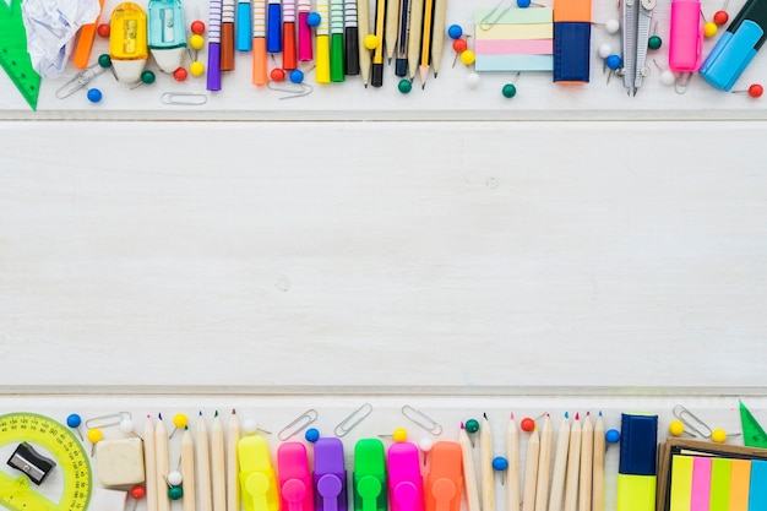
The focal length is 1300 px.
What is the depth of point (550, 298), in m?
0.813
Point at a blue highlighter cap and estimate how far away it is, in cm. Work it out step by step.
Location: (732, 55)
Edge pixels: (711, 83), (756, 23)
Size in pixels = √((756 − 711)² + (83 − 23)²) = 75 px
True size ≈ 4.6 cm
Distance = focal length × true size ÷ size in pixels = 1300 × 4.6 ÷ 75 = 79.7 cm
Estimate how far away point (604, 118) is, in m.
0.815
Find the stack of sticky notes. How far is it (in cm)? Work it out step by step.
Location: (513, 39)
Edge pixels: (474, 41), (553, 38)
Size in pixels = √((553 − 474)² + (41 − 38)²) = 79 px
True size ≈ 4.9 cm
Distance = focal length × true size ÷ size in pixels = 1300 × 4.9 ÷ 79 = 80.6 cm
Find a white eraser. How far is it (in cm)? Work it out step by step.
Location: (119, 461)
Edge pixels: (98, 474), (142, 447)
Size in pixels = √((142 − 98)² + (474 − 447)²) = 52 px
True size ≈ 3.2 cm
Distance = focal length × true size ÷ size in pixels = 1300 × 3.2 ÷ 52 = 80.0 cm
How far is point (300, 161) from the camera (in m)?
0.814
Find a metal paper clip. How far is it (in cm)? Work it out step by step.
Location: (80, 81)
Edge pixels: (56, 97), (101, 66)
Size in pixels = √((101 − 56)² + (97 − 66)²) = 55 px
True size ≈ 3.4 cm
Distance = focal length × true size ÷ size in pixels = 1300 × 3.4 ÷ 55 = 80.4 cm
